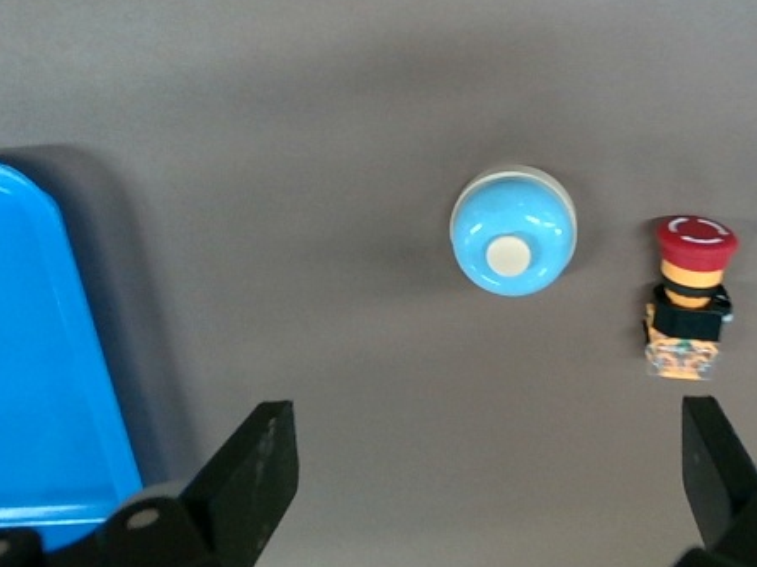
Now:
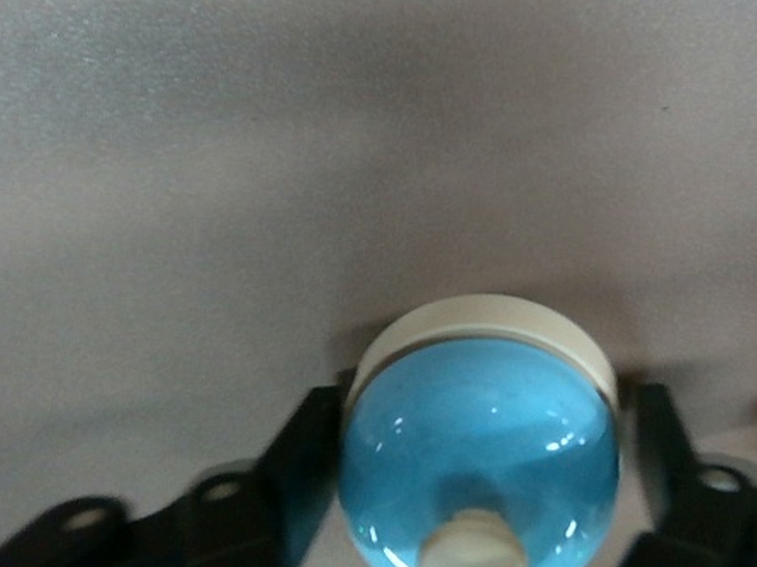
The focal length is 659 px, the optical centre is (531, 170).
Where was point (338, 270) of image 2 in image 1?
[455, 154]
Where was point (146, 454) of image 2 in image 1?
[360, 241]
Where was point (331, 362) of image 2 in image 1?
[448, 198]
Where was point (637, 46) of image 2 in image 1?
[585, 61]
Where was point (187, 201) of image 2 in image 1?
[393, 121]
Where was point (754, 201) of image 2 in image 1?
[636, 129]
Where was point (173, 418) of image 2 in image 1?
[374, 223]
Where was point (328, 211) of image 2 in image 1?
[453, 127]
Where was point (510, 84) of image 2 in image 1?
[532, 75]
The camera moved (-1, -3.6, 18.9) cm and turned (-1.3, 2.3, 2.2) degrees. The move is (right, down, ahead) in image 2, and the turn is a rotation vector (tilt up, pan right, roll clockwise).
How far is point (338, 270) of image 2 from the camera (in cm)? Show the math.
In image 1: (455, 154)
Lens distortion: small
Without the rotation = (455, 154) rotated by (1.3, -2.3, -2.2) degrees = (427, 142)
Shift in y = 142 − 270 = -128 px
Pixels from centre = 142 − 170 = -28 px
Depth = (focal length × move down − pixels from centre × move ahead) / shift = (659 × (-3.6) − (-28) × 18.9) / (-128) = (-2372.4 − (-529.2)) / (-128) = -1843.2 / (-128) = 14.4 cm
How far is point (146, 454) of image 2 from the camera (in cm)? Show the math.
In image 1: (360, 241)
Lens distortion: small
Without the rotation = (360, 241) rotated by (1.3, -2.3, -2.2) degrees = (334, 234)
Shift in y = 234 − 454 = -220 px
Pixels from centre = 234 − 170 = 64 px
Depth = (focal length × move down − pixels from centre × move ahead) / shift = (659 × (-3.6) − 64 × 18.9) / (-220) = (-2372.4 − 1209.6) / (-220) = -3582 / (-220) = 16.3 cm
